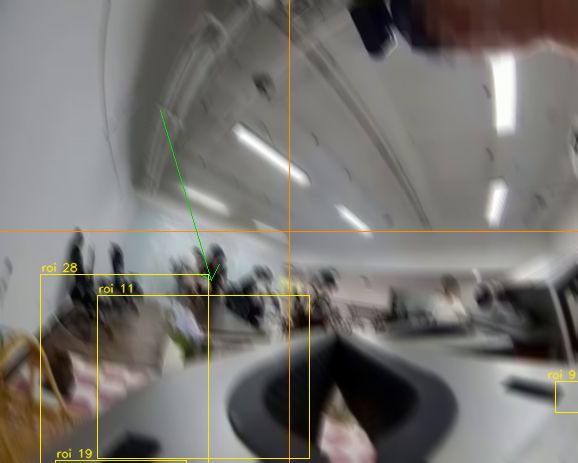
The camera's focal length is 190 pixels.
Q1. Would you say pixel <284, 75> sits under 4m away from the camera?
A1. Yes.

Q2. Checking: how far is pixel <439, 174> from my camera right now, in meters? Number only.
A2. 2.47

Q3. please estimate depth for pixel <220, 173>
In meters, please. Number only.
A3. 4.85

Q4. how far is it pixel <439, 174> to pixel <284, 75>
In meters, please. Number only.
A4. 2.73

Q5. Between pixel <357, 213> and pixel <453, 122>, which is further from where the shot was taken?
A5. pixel <357, 213>

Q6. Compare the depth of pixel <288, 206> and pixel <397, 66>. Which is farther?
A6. pixel <288, 206>

